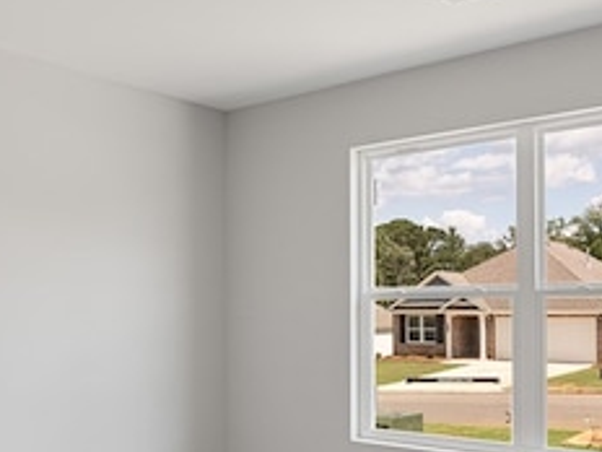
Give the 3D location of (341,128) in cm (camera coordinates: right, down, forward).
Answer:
(20, -47, 421)

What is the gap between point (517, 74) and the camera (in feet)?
11.9

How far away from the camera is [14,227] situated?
11.9ft

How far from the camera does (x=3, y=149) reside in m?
3.60

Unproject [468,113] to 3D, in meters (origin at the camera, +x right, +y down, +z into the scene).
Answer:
(0.74, -0.49, 3.77)

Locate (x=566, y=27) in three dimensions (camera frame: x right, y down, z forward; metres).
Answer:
(1.05, -0.77, 3.41)

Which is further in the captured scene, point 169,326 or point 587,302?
point 169,326

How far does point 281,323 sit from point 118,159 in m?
1.16

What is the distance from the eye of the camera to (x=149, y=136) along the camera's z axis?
426cm

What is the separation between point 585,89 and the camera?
3424 mm

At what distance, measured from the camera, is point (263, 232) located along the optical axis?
447cm

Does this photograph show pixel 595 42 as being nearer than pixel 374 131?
Yes

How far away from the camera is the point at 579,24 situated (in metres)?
3.38

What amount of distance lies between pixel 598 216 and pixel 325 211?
4.37 ft

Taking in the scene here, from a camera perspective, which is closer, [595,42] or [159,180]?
[595,42]

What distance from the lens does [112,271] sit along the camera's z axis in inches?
159

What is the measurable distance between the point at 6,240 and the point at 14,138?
1.44ft

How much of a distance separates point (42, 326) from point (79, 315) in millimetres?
204

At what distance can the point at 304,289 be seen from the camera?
427 cm

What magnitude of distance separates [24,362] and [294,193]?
1580mm

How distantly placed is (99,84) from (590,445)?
273cm
